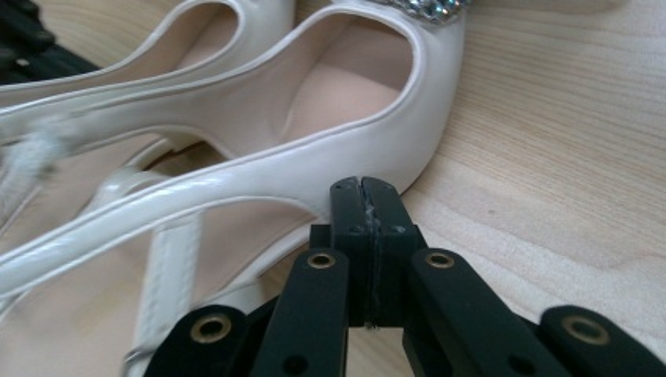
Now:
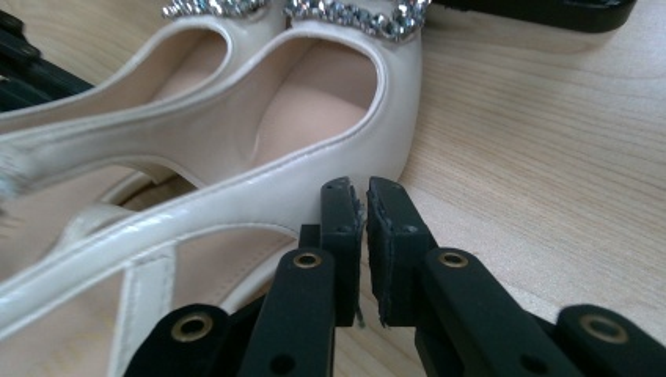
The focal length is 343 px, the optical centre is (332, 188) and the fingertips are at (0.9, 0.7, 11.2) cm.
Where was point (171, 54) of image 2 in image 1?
[188, 29]
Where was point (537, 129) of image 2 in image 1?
[555, 91]
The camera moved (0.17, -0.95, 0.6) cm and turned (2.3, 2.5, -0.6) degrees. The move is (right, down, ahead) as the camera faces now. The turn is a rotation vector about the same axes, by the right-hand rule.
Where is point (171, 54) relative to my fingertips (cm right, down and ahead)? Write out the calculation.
Match in image 1: (188, 29)
Lens distortion: small
With the camera's turn undone = (188, 29) rotated by (-2.3, -2.5, 0.6) degrees = (174, 41)
Shift in y = 41 − 54 = -13 px
Pixels from centre = 41 − 188 = -147 px
Depth = (focal length × move down − pixels from centre × move ahead) / shift = (343 × (-0.95) − (-147) × 0.6) / (-13) = (-325.85 − (-88.2)) / (-13) = -237.65 / (-13) = 18.3 cm
Right of the camera = (x − centre x) × depth / focal length = (171 − 332) × 18.3 / 343 = -8.6 cm
Down from the camera = (y − centre y) × depth / focal length = (54 − 188) × 18.3 / 343 = -7.1 cm
Offset = (right, down, depth) − fingertips = (-8.6, -7.1, 18.3) − (0.9, 0.7, 11.2) = (-9.5, -7.8, 7.1) cm
Between the fingers? no
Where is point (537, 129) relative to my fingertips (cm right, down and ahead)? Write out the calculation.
Match in image 1: (555, 91)
Lens distortion: small
With the camera's turn undone = (555, 91) rotated by (-2.3, -2.5, 0.6) degrees = (533, 110)
Shift in y = 110 − 129 = -19 px
Pixels from centre = 110 − 188 = -78 px
Depth = (focal length × move down − pixels from centre × move ahead) / shift = (343 × (-0.95) − (-78) × 0.6) / (-19) = (-325.85 − (-46.8)) / (-19) = -279.05 / (-19) = 14.7 cm
Right of the camera = (x − centre x) × depth / focal length = (537 − 332) × 14.7 / 343 = 8.8 cm
Down from the camera = (y − centre y) × depth / focal length = (129 − 188) × 14.7 / 343 = -2.5 cm
Offset = (right, down, depth) − fingertips = (8.8, -2.5, 14.7) − (0.9, 0.7, 11.2) = (7.9, -3.2, 3.5) cm
Between the fingers? no
